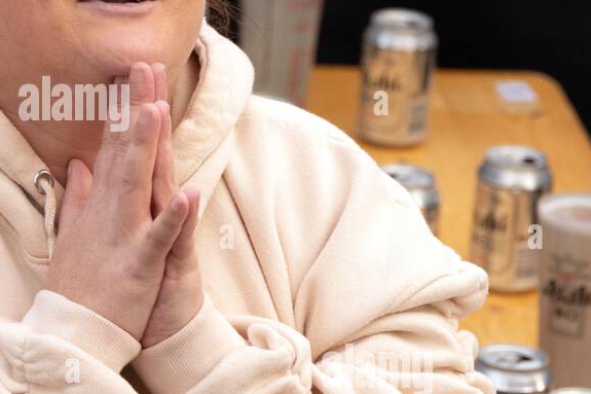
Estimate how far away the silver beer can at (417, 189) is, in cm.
235.9
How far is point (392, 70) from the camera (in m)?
2.883
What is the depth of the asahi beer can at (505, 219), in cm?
241.8
